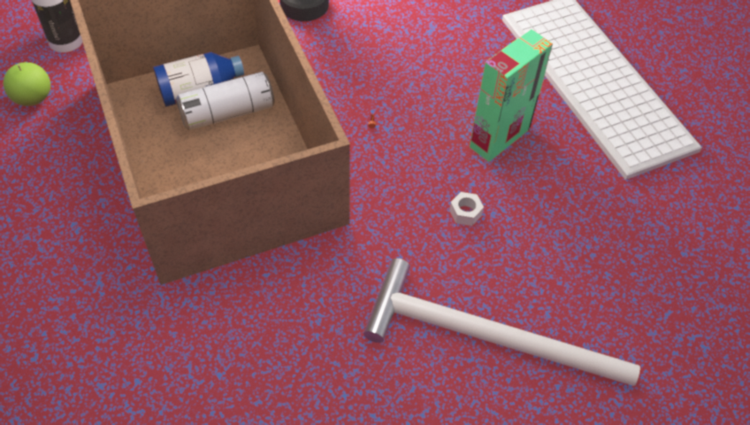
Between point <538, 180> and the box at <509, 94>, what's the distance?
14.9cm
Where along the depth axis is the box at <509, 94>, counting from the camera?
109.8cm
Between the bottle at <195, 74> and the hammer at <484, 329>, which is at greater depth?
the bottle
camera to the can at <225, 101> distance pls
118.7cm
